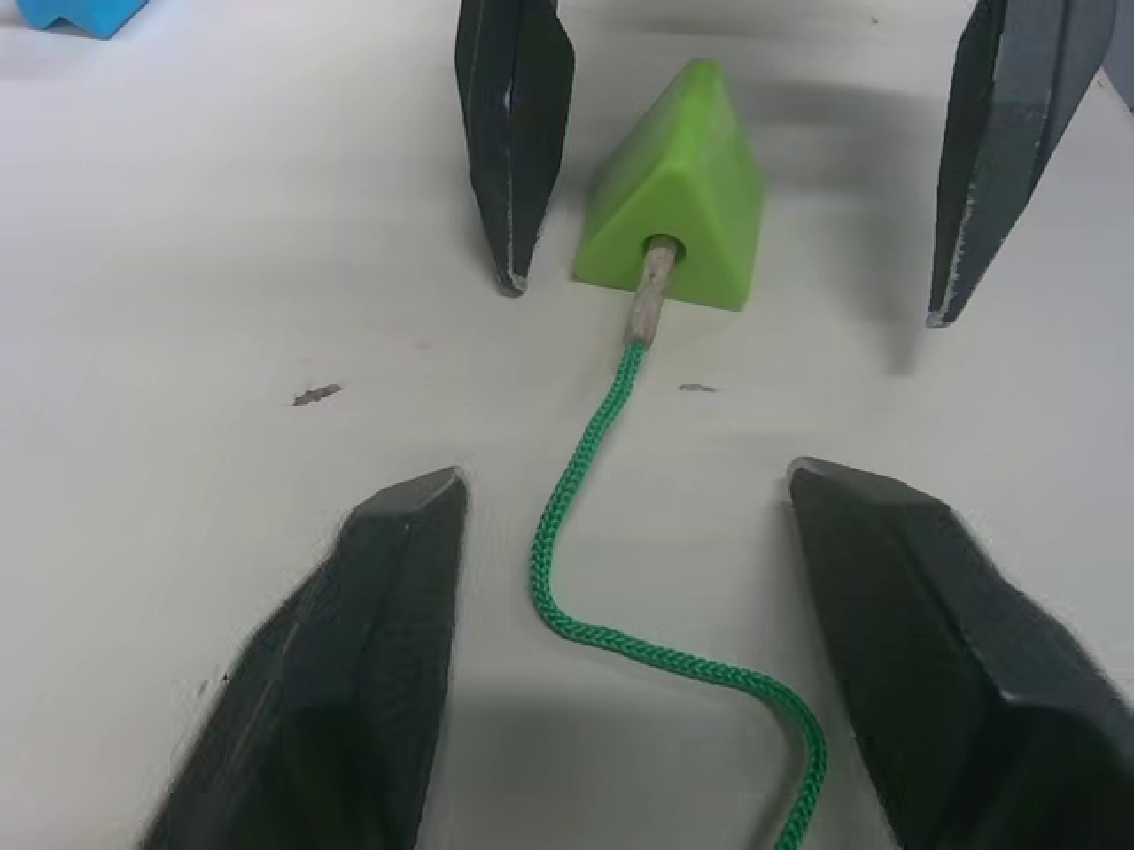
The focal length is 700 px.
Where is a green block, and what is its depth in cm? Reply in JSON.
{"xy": [683, 177], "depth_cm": 10.8}
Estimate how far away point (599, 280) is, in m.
0.127
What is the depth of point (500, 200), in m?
0.115
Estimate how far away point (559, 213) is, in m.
0.138
